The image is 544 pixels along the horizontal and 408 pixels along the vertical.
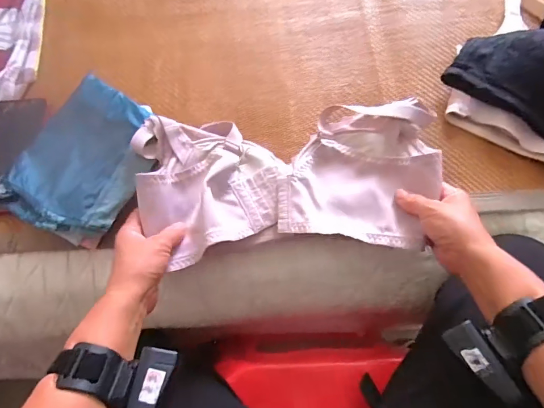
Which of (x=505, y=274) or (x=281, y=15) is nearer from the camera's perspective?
(x=505, y=274)

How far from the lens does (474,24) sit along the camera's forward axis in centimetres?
55.3

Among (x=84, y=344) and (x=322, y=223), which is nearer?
(x=84, y=344)

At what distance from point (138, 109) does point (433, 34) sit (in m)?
0.422

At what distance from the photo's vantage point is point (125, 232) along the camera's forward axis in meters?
0.400

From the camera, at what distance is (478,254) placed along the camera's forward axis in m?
0.355

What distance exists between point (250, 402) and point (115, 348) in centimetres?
20.9

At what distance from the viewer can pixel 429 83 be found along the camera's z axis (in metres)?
0.524

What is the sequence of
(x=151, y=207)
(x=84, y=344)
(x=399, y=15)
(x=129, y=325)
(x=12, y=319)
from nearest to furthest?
1. (x=84, y=344)
2. (x=129, y=325)
3. (x=151, y=207)
4. (x=12, y=319)
5. (x=399, y=15)

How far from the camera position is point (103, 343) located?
1.040 ft

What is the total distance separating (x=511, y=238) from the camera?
463 mm

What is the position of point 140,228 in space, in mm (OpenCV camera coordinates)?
(-139, 26, 410)

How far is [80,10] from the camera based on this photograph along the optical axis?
0.567m

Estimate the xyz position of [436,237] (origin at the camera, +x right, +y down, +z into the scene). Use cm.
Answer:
(16.8, 3.4, 39.4)

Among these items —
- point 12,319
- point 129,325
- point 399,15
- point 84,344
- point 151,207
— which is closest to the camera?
point 84,344

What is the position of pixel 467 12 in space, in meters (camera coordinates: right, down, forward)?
(0.285, -0.278, 0.563)

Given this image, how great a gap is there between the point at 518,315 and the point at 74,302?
0.467 meters

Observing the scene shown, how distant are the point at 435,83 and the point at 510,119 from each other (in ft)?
0.341

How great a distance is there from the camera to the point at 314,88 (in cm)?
53.5

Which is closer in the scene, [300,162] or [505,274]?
[505,274]

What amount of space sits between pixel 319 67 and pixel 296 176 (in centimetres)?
18.9

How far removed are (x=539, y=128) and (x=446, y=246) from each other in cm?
23.7

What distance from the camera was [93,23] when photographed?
0.564 m
